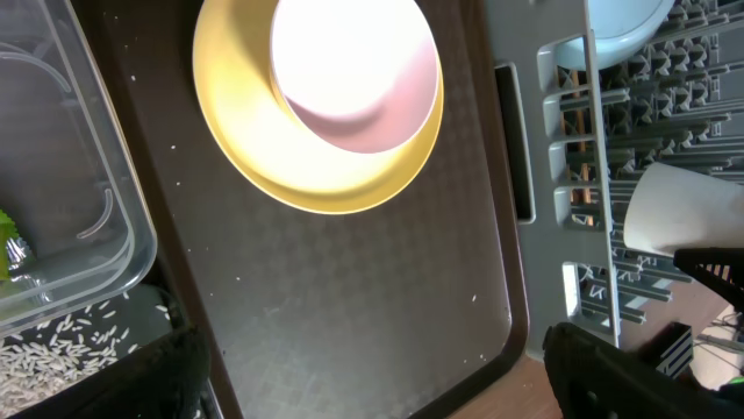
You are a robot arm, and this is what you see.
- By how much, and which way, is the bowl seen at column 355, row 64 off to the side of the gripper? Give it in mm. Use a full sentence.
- Lining my fingers up with the bowl seen at column 355, row 64 takes a sideways move of 15 millimetres left.
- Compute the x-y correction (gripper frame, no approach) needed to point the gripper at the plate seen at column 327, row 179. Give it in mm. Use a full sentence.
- To center the plate seen at column 327, row 179 on the tool axis, the gripper moves 35 millimetres left and 32 millimetres down.
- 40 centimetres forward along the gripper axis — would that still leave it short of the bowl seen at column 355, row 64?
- No
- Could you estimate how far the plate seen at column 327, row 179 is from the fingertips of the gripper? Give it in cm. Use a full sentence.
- Right now, the plate seen at column 327, row 179 is 20.0 centimetres from the gripper tips.
